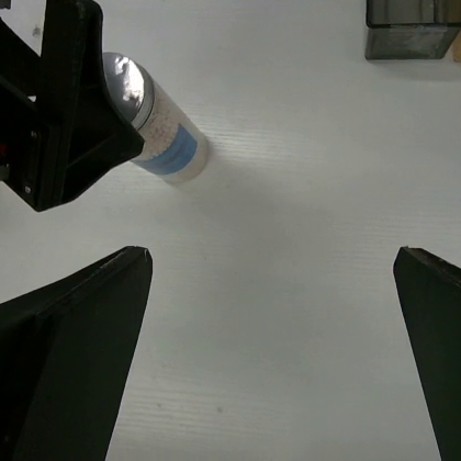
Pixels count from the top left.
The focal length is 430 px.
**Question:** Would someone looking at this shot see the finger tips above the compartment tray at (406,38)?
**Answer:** no

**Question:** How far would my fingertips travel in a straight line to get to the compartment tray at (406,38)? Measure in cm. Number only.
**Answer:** 28.7

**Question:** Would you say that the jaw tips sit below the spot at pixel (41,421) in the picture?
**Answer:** no

